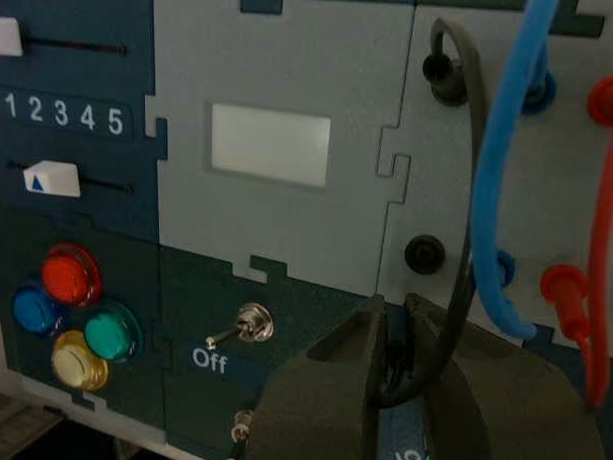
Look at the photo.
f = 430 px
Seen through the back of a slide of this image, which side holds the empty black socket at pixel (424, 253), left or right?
Left

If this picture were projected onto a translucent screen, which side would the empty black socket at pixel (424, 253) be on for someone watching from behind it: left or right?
Left

